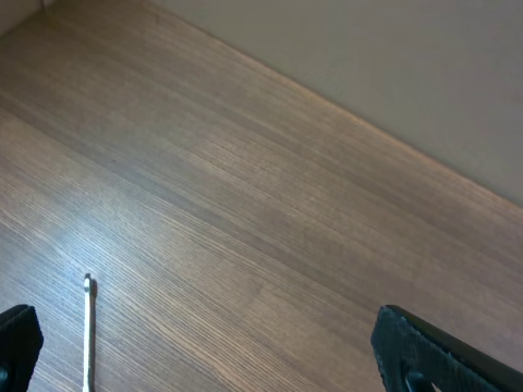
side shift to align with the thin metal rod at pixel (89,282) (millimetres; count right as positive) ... -120
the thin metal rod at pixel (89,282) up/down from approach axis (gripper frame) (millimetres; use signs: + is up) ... -158
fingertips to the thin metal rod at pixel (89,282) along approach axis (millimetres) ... 206
